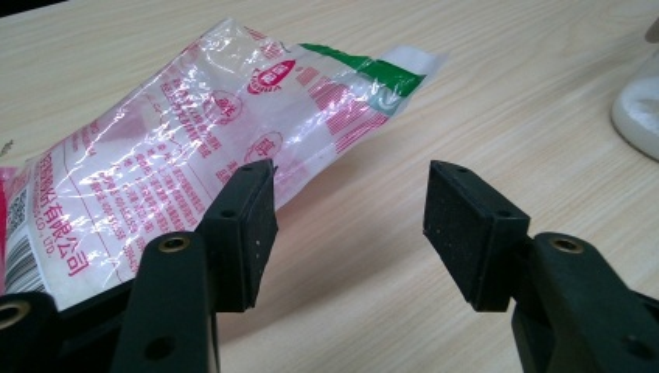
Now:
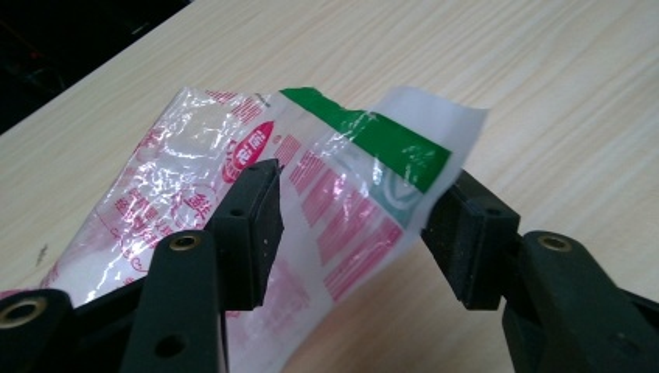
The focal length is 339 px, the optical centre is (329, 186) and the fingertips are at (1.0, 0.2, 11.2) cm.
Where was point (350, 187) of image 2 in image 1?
[355, 95]
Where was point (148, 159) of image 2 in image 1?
[191, 61]
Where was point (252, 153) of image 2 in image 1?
[276, 76]
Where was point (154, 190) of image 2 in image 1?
[191, 86]
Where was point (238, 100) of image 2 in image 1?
[267, 41]
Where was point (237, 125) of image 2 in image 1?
[262, 59]
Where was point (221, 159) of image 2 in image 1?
[247, 79]
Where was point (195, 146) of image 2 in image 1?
[229, 63]
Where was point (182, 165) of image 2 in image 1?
[217, 74]
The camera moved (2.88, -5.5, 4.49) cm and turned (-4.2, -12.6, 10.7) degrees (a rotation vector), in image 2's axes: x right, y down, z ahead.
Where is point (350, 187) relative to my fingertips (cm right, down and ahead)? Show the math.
Match in image 1: (355, 95)
Lens distortion: small
Without the rotation = (355, 95) rotated by (4.2, 12.6, -10.7) degrees = (412, 53)
Shift in y = 53 - 187 = -134 px
Pixels from centre = 53 - 186 = -133 px
Depth = (focal length * move down - pixels from centre * move ahead) / shift = (339 * (-5.5) - (-133) * 4.49) / (-134) = (-1864.5 - (-597.17)) / (-134) = -1267.33 / (-134) = 9.5 cm
Right of the camera = (x - centre x) * depth / focal length = (350 - 329) * 9.5 / 339 = 0.6 cm
Down from the camera = (y - centre y) * depth / focal length = (187 - 186) * 9.5 / 339 = 0.0 cm
Offset = (right, down, depth) - fingertips = (0.6, 0.0, 9.5) - (1.0, 0.2, 11.2) = (-0.4, -0.2, -1.7) cm
Would the fingertips close on that exact spot? yes
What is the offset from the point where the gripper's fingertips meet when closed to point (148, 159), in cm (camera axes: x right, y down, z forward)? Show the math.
Match in image 1: (191, 61)
Lens distortion: small
Without the rotation = (191, 61) rotated by (4.2, 12.6, -10.7) degrees = (248, 62)
Shift in x = 248 - 148 = 100 px
Pixels from centre = 248 - 329 = -81 px
Depth = (focal length * move right - pixels from centre * move ahead) / shift = (339 * 2.88 - (-81) * 4.49) / 100 = (976.32 - (-363.69)) / 100 = 1340.01 / 100 = 13.4 cm
Right of the camera = (x - centre x) * depth / focal length = (148 - 329) * 13.4 / 339 = -7.2 cm
Down from the camera = (y - centre y) * depth / focal length = (159 - 186) * 13.4 / 339 = -1.1 cm
Offset = (right, down, depth) - fingertips = (-7.2, -1.1, 13.4) - (1.0, 0.2, 11.2) = (-8.2, -1.3, 2.2) cm
Would the fingertips close on that exact spot? no
